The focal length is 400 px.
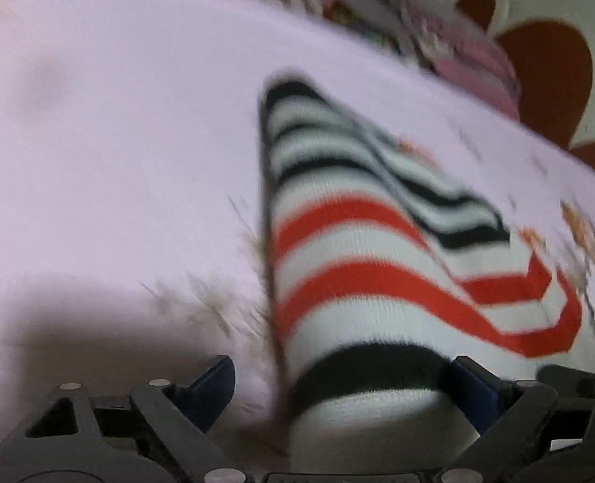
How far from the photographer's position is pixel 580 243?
0.50 metres

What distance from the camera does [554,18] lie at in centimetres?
123.5

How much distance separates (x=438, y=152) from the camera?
38.0 cm

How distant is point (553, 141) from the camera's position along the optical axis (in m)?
1.27

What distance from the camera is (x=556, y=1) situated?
127.7 centimetres

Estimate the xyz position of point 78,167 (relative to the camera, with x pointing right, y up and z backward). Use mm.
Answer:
(-101, 35, -163)

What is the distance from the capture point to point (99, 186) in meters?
0.16

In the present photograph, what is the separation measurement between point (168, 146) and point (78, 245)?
79 mm

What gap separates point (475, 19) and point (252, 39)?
5.943 feet

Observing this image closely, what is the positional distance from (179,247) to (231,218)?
3.4 centimetres

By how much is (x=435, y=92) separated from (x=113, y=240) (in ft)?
1.56

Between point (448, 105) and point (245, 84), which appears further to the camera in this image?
point (448, 105)

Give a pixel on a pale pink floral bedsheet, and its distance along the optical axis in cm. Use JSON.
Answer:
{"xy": [74, 135], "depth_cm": 17.3}

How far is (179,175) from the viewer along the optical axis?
193 millimetres

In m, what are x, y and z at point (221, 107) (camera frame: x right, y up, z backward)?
(-0.050, 0.086, -0.246)

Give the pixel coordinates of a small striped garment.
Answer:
(376, 264)

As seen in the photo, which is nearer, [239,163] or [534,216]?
[239,163]

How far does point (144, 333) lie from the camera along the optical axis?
14.0 cm

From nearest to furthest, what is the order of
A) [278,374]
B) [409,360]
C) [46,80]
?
[409,360] → [278,374] → [46,80]
